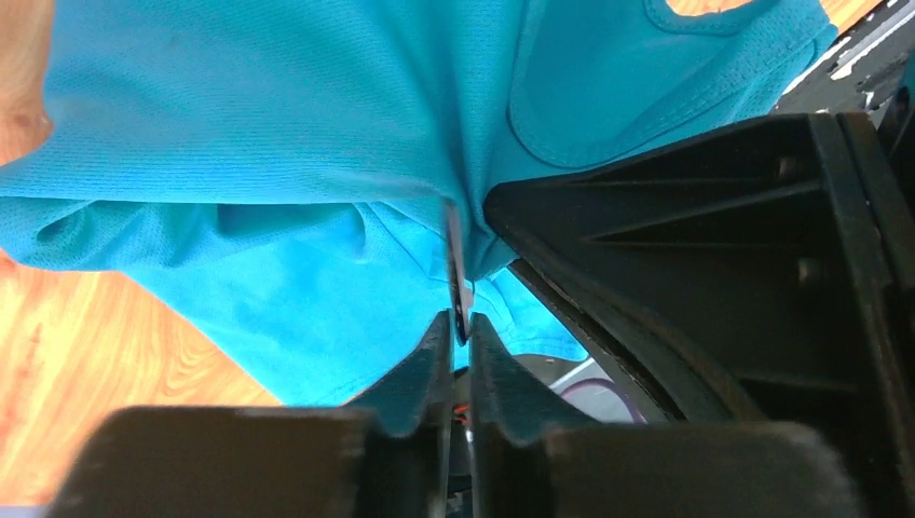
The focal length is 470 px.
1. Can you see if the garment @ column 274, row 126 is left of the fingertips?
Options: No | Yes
Yes
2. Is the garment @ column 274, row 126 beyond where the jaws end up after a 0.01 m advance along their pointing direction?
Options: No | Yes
Yes
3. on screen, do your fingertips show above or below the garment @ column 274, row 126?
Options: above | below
below
